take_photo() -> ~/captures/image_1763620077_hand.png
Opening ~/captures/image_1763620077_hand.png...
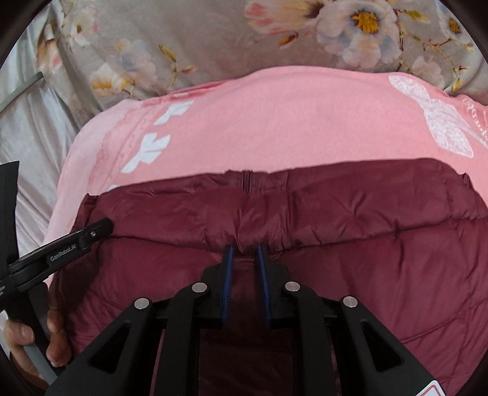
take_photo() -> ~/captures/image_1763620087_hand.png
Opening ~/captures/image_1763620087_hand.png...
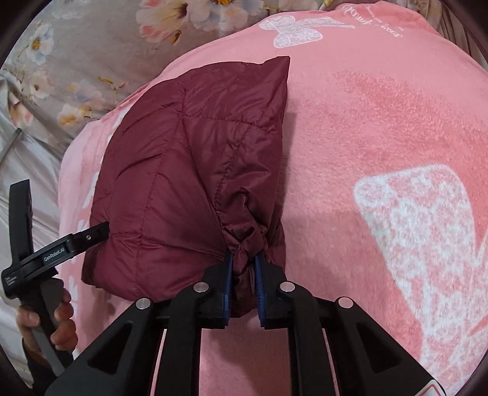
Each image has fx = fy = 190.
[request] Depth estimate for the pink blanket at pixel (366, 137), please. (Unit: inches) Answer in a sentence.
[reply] The camera sees the pink blanket at pixel (366, 137) at a depth of 4.9 inches.
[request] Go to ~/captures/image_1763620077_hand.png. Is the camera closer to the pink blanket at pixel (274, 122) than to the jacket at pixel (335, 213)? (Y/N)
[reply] N.
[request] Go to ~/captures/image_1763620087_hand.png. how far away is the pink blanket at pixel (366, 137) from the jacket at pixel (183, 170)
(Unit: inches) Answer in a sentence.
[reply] The 3D distance between the jacket at pixel (183, 170) and the pink blanket at pixel (366, 137) comes to 5.8 inches.
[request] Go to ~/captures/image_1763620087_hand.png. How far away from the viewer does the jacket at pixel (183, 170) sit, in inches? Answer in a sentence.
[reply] From the lens, the jacket at pixel (183, 170) is about 5.0 inches away.
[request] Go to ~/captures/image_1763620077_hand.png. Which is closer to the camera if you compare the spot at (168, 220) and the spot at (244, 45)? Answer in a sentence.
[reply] Of the spot at (168, 220) and the spot at (244, 45), the shallower in depth is the spot at (168, 220).
